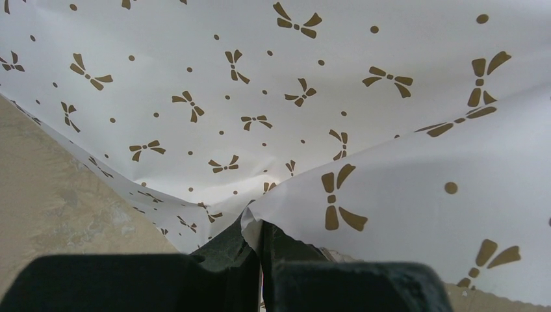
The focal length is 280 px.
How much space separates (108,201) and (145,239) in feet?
0.167

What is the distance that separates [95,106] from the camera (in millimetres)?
191

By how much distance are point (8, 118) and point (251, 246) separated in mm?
308

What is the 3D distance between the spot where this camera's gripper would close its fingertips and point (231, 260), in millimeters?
77

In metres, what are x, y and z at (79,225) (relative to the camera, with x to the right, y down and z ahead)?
(-0.193, 0.064, 0.268)

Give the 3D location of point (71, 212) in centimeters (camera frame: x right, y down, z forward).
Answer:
(-20.0, 5.1, 26.7)

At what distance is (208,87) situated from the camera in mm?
174

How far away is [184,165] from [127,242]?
0.145m

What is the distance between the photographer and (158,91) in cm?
18.1

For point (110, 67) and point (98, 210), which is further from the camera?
point (98, 210)

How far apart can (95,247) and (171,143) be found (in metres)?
0.169

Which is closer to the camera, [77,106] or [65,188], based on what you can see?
[77,106]

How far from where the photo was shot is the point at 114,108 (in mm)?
189

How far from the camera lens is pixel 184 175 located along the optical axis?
18.2cm

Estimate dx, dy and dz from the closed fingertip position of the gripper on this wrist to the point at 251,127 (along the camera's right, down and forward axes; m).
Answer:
(-0.010, -0.044, 0.027)

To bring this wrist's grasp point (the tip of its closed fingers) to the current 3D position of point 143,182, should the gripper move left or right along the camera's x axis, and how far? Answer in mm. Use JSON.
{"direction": "left", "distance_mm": 83}

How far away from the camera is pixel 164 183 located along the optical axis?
183 mm

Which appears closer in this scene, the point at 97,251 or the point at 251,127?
the point at 251,127

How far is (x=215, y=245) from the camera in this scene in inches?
3.35

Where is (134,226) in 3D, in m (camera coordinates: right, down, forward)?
(-0.141, 0.065, 0.269)

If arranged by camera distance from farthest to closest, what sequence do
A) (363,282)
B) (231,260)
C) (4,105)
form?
(4,105), (231,260), (363,282)

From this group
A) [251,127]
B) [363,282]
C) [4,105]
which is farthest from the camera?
[4,105]

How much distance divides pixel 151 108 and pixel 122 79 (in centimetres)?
2.8

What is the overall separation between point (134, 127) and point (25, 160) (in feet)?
0.540

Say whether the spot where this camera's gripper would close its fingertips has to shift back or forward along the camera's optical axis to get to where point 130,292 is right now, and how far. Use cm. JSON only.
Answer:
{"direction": "back", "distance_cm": 11.8}

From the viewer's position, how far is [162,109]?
0.599 feet

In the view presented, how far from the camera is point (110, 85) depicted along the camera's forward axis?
187 mm
